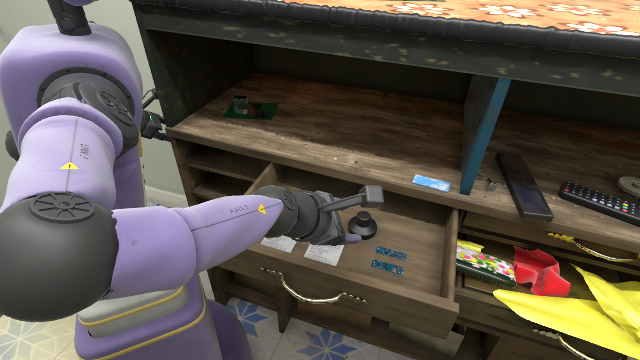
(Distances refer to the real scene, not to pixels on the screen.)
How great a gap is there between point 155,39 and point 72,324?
1.134 m

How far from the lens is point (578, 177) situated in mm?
709

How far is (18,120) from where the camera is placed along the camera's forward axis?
44.8 cm

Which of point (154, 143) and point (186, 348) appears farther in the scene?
point (154, 143)

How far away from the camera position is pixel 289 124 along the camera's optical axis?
868 millimetres

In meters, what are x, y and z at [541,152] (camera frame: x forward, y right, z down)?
(0.784, 0.504, -0.063)

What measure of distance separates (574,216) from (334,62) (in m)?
0.729

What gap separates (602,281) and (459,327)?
0.600 m

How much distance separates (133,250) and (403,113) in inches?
31.84

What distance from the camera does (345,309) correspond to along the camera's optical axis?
3.802ft

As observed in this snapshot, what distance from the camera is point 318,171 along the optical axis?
73.6 cm

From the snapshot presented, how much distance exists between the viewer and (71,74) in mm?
437

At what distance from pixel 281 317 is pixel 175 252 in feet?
3.357

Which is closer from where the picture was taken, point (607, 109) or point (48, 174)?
point (48, 174)

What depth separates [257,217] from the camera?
351 millimetres

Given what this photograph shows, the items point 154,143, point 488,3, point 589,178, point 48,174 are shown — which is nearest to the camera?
point 48,174

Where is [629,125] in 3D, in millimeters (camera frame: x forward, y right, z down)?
(879, 789, -139)

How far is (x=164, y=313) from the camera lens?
0.745 metres

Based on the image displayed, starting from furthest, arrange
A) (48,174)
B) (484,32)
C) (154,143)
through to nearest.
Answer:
1. (154,143)
2. (484,32)
3. (48,174)

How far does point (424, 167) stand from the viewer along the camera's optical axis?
728 millimetres

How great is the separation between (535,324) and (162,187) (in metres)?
1.639

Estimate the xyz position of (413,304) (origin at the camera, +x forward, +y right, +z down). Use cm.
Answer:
(51.0, 13.8, 18.4)

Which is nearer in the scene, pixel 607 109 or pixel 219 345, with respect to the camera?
pixel 607 109
